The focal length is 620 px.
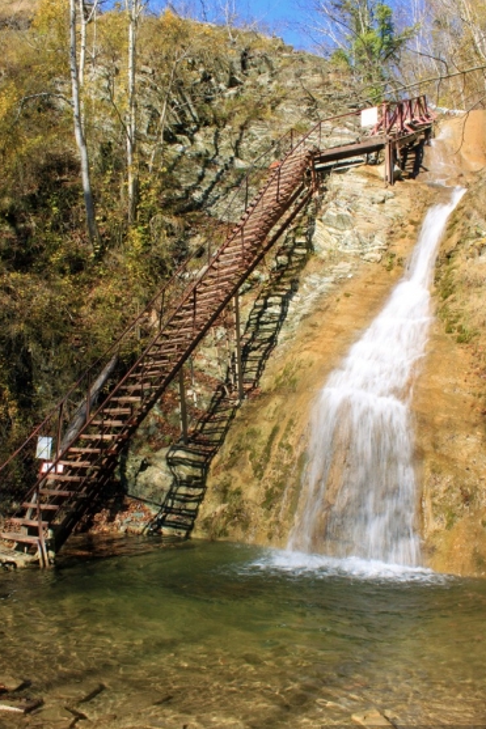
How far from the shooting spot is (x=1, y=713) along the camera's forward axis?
5569mm

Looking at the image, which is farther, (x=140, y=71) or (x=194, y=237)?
(x=140, y=71)

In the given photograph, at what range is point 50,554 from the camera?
11471 mm

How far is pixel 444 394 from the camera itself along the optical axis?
41.5 feet

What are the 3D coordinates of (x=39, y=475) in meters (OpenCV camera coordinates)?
(-3.98, 2.18, 12.22)

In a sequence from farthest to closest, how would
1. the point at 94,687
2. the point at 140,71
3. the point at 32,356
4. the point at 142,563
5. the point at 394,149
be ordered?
the point at 140,71
the point at 394,149
the point at 32,356
the point at 142,563
the point at 94,687

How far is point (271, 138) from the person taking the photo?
25650mm

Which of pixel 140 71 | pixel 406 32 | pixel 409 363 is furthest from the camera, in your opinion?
pixel 406 32

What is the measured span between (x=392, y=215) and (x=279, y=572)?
12.9 m

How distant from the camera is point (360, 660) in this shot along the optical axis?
22.4 ft

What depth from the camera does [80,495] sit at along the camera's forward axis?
13487 mm

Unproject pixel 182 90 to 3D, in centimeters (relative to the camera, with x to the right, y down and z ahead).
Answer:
(-257, -1167, 2673)

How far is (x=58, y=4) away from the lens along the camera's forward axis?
24610mm

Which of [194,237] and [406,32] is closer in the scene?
[194,237]

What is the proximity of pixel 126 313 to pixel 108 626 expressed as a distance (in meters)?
11.7

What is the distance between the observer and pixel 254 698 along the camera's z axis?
594 centimetres

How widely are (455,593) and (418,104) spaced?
19352 millimetres

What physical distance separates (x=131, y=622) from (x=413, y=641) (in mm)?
3545

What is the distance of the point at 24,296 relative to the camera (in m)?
17.0

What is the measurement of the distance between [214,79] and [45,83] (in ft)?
25.1

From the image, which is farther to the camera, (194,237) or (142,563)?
(194,237)

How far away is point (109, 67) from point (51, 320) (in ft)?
47.2

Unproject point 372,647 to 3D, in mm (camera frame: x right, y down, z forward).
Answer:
(1505, 3283, 7189)
